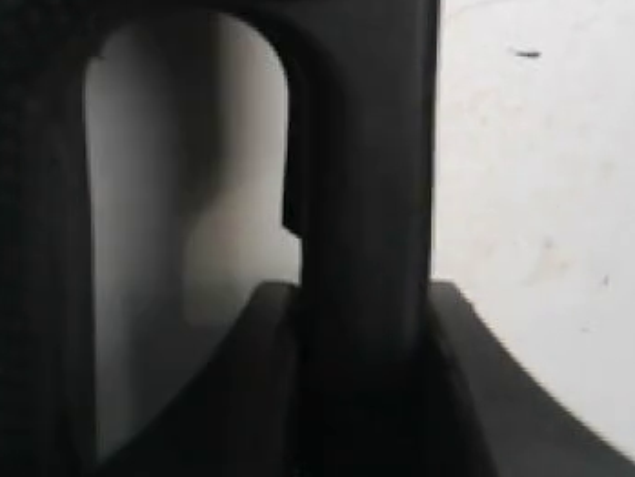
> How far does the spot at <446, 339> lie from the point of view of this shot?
~102 mm
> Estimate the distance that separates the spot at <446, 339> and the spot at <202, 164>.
~49 mm
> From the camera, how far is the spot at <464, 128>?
~140 mm
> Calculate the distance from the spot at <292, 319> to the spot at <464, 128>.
~51 mm
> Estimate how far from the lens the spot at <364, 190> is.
~96 mm
